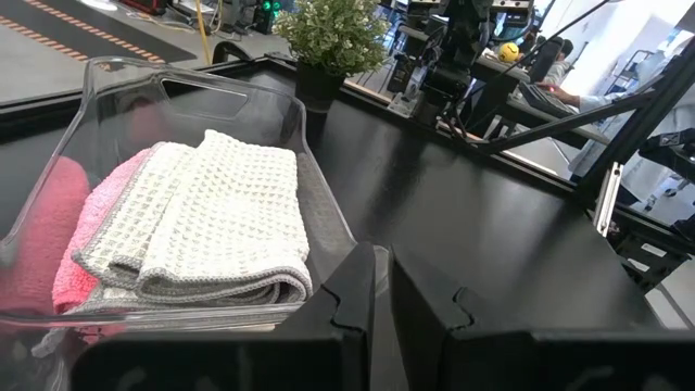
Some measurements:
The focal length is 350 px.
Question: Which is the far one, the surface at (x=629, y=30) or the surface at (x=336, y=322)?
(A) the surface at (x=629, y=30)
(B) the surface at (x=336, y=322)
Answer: (A) the surface at (x=629, y=30)

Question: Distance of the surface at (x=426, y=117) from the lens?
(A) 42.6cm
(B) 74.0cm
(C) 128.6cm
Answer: (B) 74.0cm

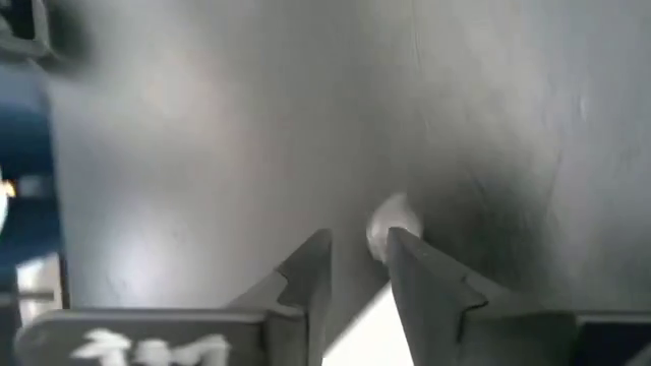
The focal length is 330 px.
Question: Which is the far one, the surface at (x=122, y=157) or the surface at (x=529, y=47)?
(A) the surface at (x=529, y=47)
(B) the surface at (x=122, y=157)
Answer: (B) the surface at (x=122, y=157)

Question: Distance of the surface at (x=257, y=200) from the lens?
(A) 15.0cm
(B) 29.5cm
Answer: (A) 15.0cm

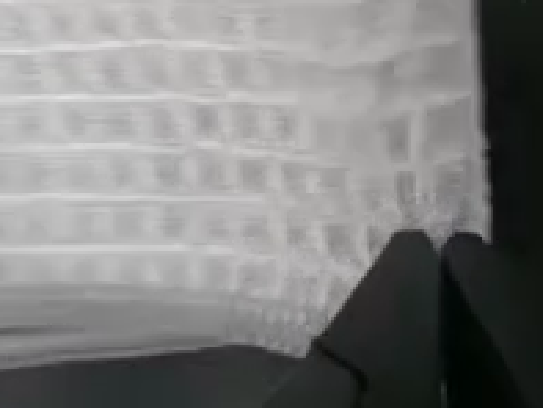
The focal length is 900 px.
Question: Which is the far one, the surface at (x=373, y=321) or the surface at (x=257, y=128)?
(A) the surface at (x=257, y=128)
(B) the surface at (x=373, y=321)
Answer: (A) the surface at (x=257, y=128)

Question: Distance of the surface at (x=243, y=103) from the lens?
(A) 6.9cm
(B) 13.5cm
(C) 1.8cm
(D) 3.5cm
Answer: (B) 13.5cm

